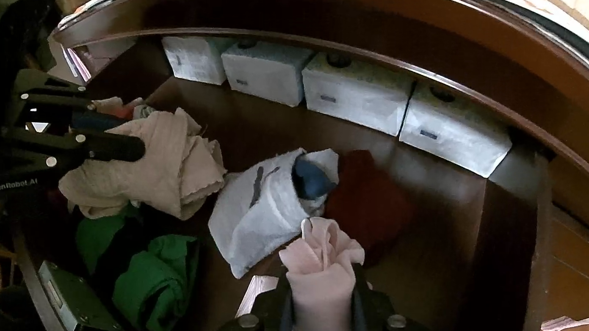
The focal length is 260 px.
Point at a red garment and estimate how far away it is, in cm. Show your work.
Pixel: (367, 200)
Opposite edges: (339, 179), (398, 236)
Size in the image = sqrt((398 - 339)**2 + (236 - 179)**2) = 82 px
Real size ~ 5.1 cm
Depth = focal length * real size / size in the image = 260 * 5.1 / 82 = 16.2 cm
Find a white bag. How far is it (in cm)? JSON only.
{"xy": [261, 217], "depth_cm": 14.3}
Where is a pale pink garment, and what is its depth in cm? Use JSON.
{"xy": [323, 285], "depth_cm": 9.1}
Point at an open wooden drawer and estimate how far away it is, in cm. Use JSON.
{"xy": [524, 243], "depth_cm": 10.5}
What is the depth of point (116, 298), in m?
0.119
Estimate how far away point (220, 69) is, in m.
0.250
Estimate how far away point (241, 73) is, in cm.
23.3
